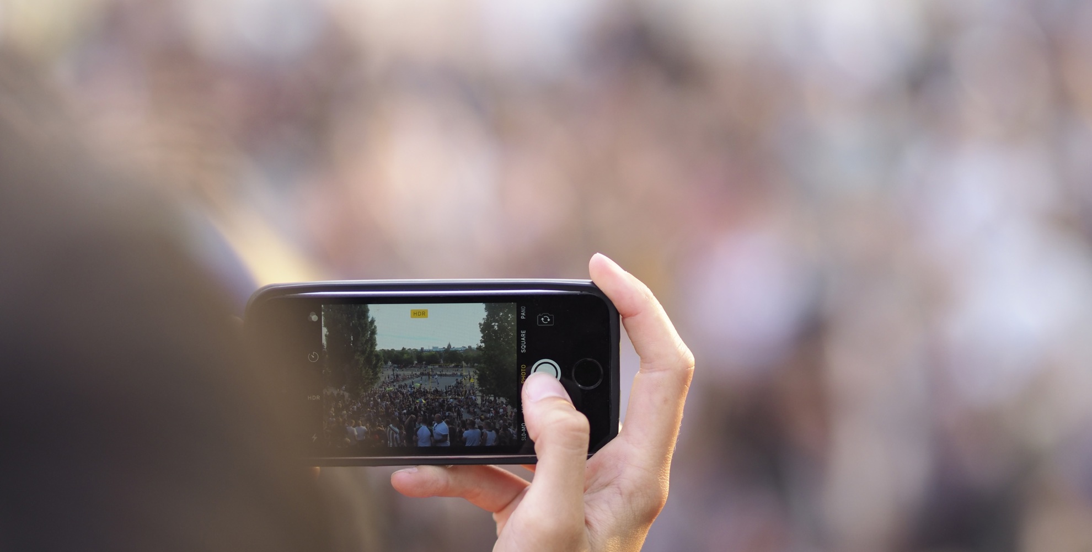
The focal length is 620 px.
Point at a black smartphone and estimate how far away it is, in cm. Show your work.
Pixel: (432, 365)
Edge pixels: (265, 369), (615, 359)
Span in the image = √((615 - 265)² + (369 - 359)²) = 350 px
True span ≈ 13.4 cm
Distance from the camera = focal length × true span / span in the image = 620 × 13.4 / 350 = 23.7 cm
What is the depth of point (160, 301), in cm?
30.3
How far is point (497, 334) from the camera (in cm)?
23.9
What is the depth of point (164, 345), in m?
0.30
